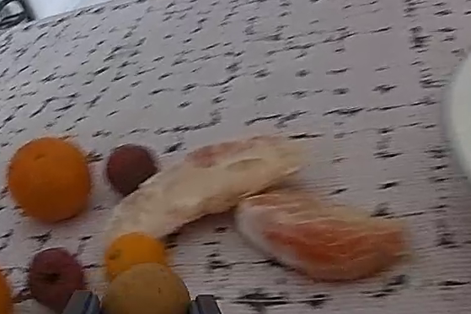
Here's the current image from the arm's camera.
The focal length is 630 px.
estimated width of the small orange @ 48,172:
4.0 cm
the small orange @ 48,172 z distance from camera:
28.7 cm
farther target (the brownish-yellow round fruit @ 147,301, the brown fruit @ 53,275):
The brown fruit
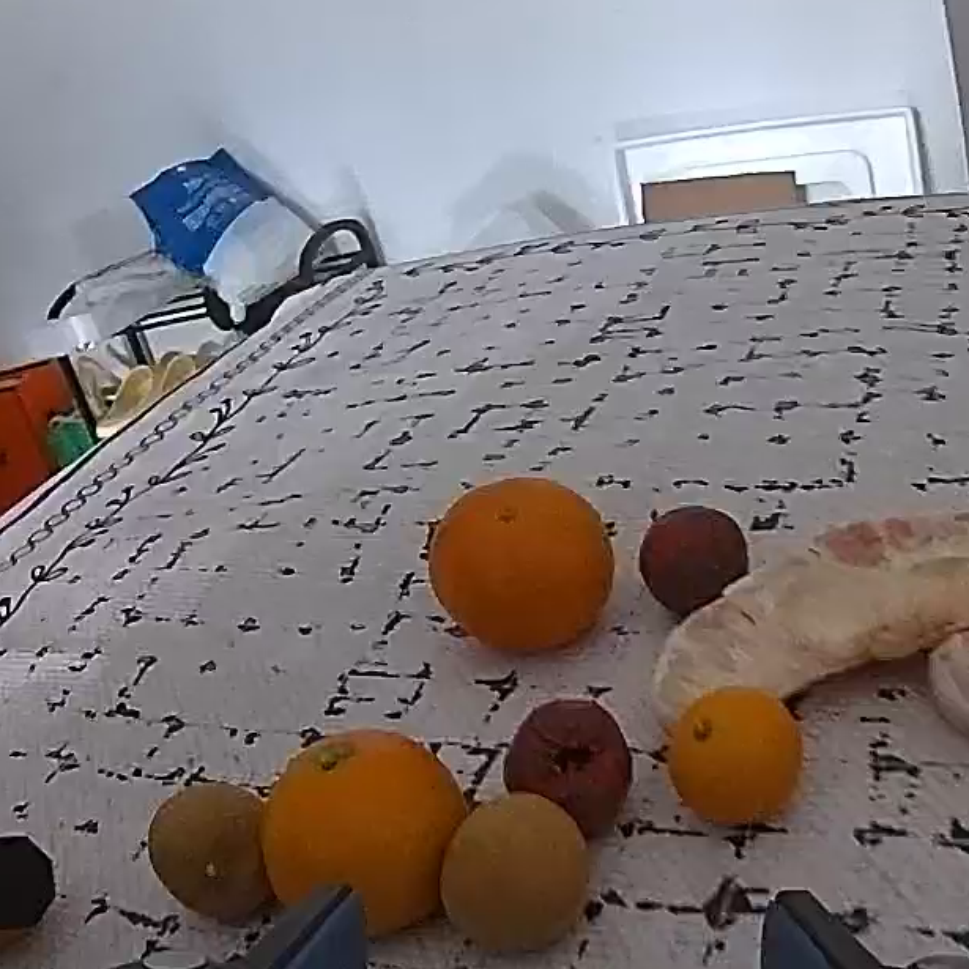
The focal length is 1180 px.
estimated width of the brownish-yellow round fruit @ 512,879:
2.5 cm
the brown fruit @ 574,758 z distance from camera:
21.7 cm
farther target (the brownish-yellow round fruit @ 512,879, the small orange @ 522,552):
The small orange
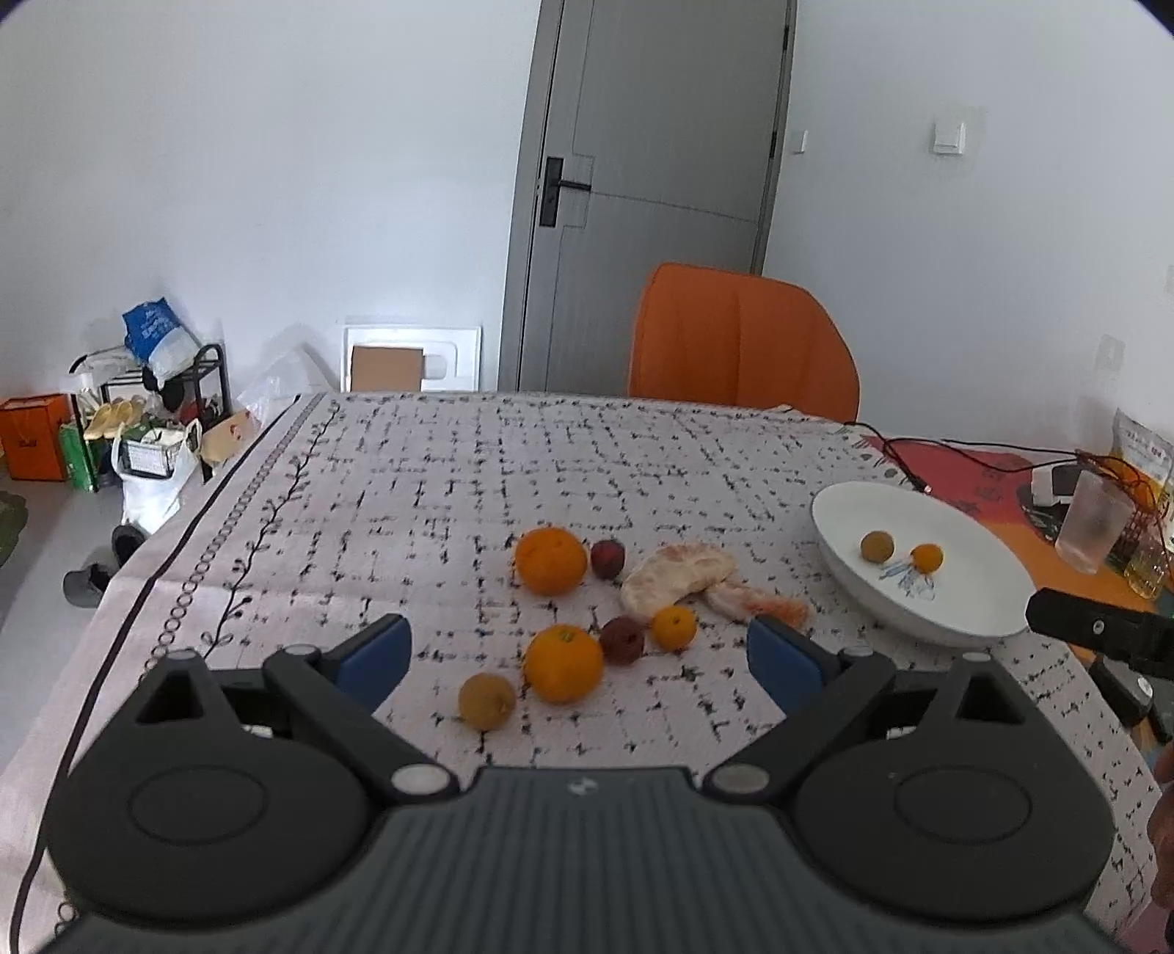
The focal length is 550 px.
estimated width of the orange @ 564,660:
3.7 cm
the brownish round fruit @ 621,641 z distance from camera:
27.7 cm
farther target (the orange @ 564,660, the white plate):
The white plate
